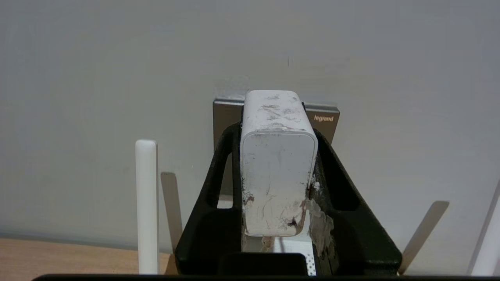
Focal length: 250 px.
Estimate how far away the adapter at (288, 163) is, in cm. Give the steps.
True size ≈ 3.0 cm
Opposite edges: (240, 163), (315, 164)
Size in the image = sqrt((315 - 240)^2 + (164 - 163)^2) = 75 px
Distance from the camera = focal length * true size / size in the image = 250 * 3.0 / 75 = 10.0 cm
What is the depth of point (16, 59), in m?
0.180
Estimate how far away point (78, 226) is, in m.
0.286
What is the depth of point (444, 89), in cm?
18.6
